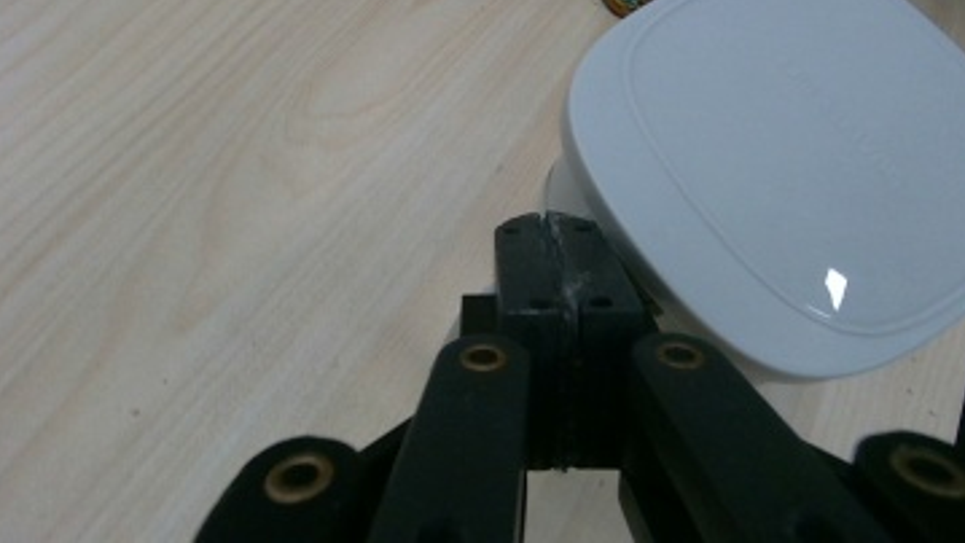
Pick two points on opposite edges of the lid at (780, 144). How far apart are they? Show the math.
Physical size ≈ 9.5 cm
Opposite edges: (645, 9), (955, 319)
Size in pixels = √((955 − 645)² + (319 − 9)²) = 438 px
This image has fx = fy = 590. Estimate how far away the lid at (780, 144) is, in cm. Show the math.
Depth = focal length × physical size / size in pixels = 590 × 9.5 / 438 = 12.8 cm
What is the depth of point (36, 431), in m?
0.163
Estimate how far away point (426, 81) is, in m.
0.234
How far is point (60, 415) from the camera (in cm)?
16.6
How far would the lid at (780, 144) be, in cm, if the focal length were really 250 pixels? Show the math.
Depth = focal length × physical size / size in pixels = 250 × 9.5 / 438 = 5.4 cm
